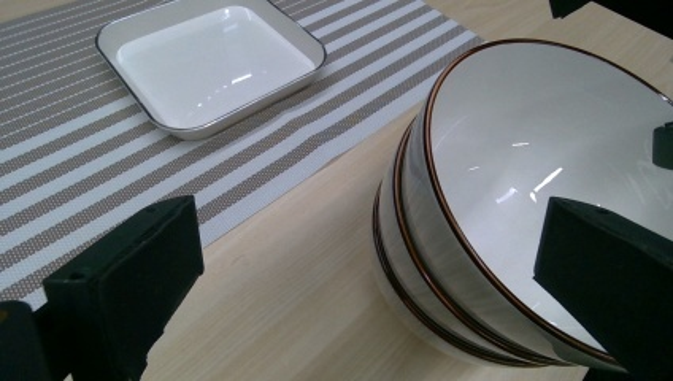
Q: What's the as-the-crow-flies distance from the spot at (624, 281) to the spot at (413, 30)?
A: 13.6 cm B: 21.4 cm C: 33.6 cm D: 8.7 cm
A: C
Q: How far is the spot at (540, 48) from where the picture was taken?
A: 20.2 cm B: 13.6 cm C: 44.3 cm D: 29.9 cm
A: B
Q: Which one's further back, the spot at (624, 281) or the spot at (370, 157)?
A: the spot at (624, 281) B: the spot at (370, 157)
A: B
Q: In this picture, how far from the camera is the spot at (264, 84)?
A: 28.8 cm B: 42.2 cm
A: A
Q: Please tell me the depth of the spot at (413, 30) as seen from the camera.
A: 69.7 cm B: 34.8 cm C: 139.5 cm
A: B
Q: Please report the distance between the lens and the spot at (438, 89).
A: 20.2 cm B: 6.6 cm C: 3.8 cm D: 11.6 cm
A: D
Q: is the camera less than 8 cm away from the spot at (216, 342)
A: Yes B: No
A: B
